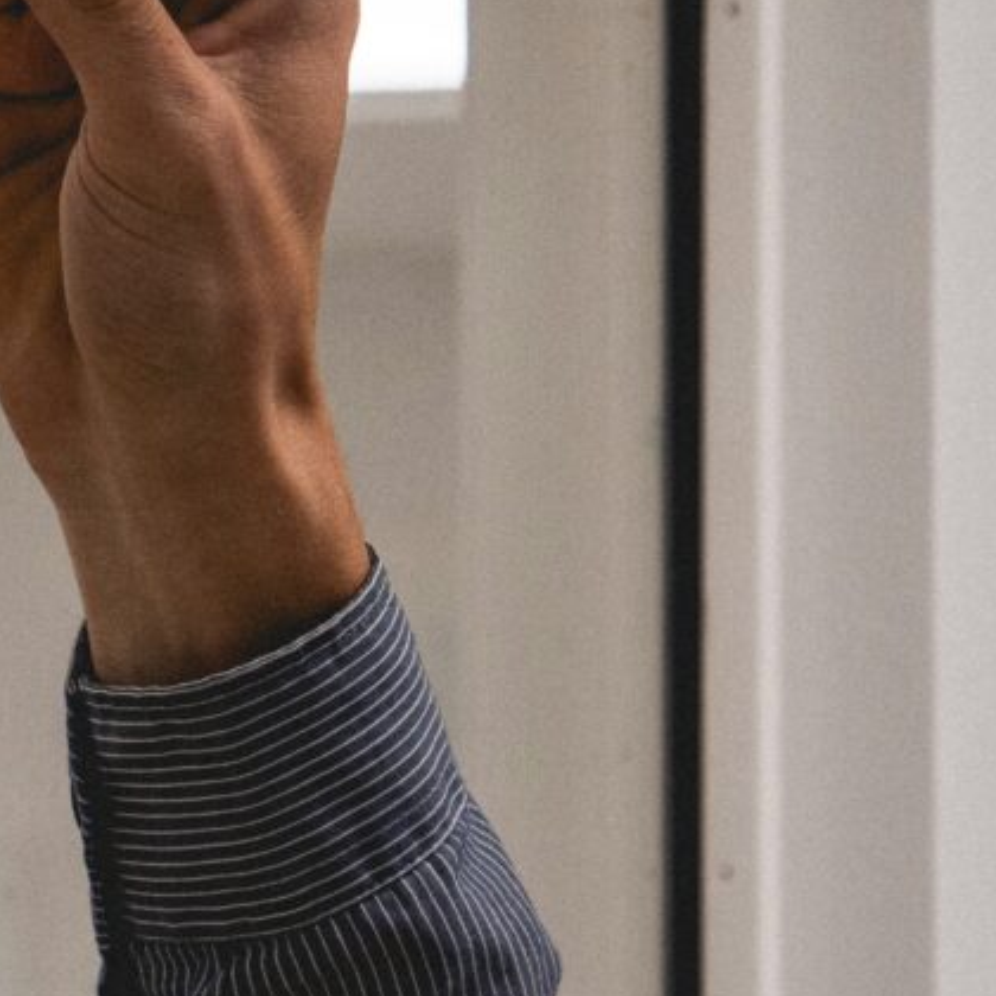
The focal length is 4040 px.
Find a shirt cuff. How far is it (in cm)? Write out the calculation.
Position in the image: (264, 783)
Opposite edges: (88, 857), (435, 705)
Size in pixels = √((435 − 88)² + (857 − 705)²) = 379 px
Real size ≈ 6.9 cm
Depth = focal length × real size / size in pixels = 4040 × 6.9 / 379 = 73.6 cm
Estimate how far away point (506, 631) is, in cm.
100.8
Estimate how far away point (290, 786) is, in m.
0.73
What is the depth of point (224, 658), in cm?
75.1
